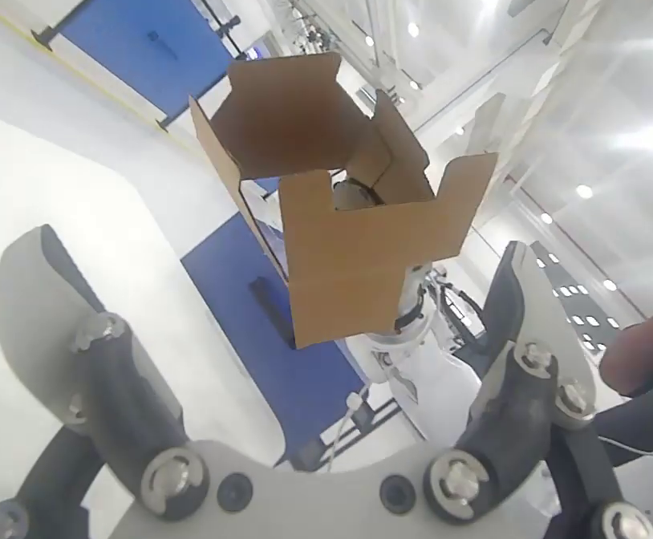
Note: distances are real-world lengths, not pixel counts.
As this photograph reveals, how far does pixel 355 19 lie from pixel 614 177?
16.373 feet

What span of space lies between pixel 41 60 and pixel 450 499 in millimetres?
3479

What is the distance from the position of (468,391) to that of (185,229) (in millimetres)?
2764

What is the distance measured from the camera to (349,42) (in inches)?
236.55

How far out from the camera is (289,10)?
5874 millimetres

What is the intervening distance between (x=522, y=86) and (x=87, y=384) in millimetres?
6873

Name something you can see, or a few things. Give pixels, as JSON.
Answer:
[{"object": "carton", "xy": [344, 204]}]

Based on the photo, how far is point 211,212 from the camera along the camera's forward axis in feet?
11.95

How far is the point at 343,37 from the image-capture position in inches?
234.97

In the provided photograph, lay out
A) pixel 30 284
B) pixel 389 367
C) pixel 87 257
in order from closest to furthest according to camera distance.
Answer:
1. pixel 30 284
2. pixel 389 367
3. pixel 87 257

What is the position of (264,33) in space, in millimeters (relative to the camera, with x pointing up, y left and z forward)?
(3853, 1017, 5854)

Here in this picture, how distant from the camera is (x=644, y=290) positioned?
6.78m

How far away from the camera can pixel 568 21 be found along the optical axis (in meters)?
4.81

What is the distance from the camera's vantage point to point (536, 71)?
5444 millimetres

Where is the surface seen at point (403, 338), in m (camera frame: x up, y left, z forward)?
(-0.063, -0.071, 0.364)

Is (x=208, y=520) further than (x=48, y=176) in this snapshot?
No

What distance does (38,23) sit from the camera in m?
2.51

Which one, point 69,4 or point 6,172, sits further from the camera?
point 69,4
